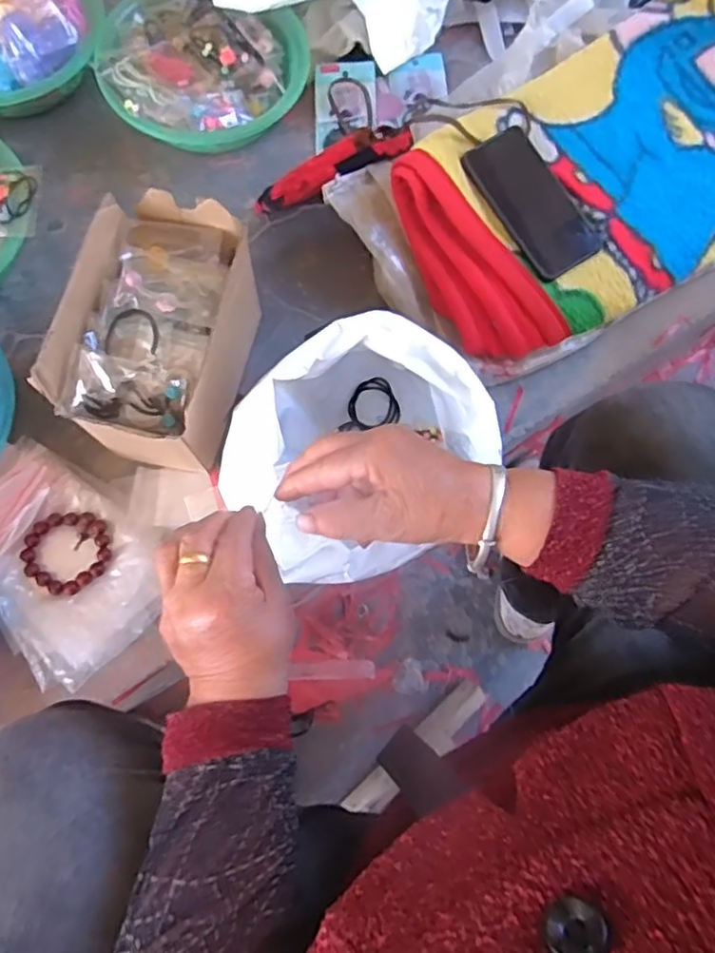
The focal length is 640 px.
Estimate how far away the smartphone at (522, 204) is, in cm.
68.9
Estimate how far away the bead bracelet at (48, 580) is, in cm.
64.2
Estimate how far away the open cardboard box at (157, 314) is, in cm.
62.1
